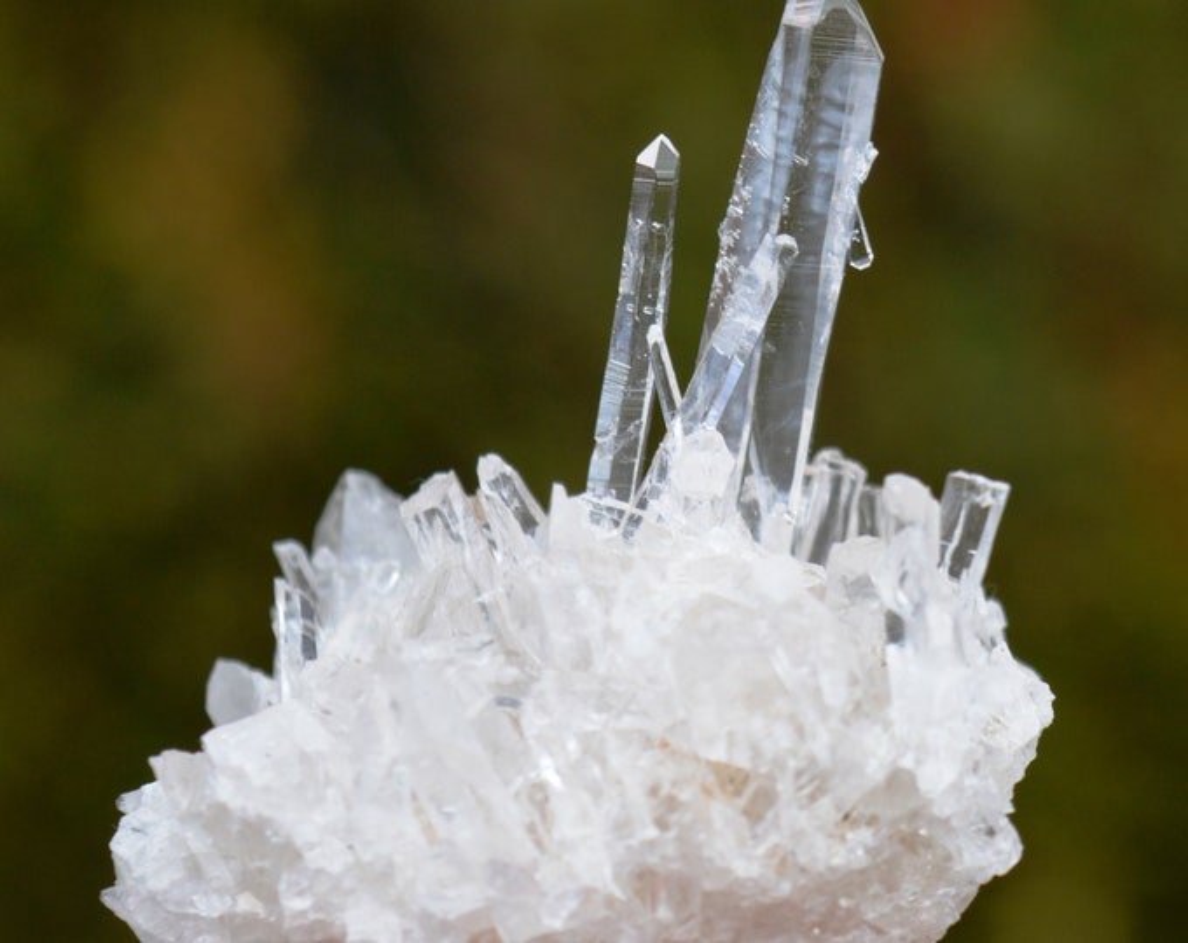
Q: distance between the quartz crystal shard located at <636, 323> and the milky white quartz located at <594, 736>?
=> 3.5 centimetres
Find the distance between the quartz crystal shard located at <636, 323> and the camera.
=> 19.1 centimetres
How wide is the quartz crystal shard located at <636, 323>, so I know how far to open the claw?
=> 0.3 centimetres
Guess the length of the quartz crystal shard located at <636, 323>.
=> 2.6 centimetres
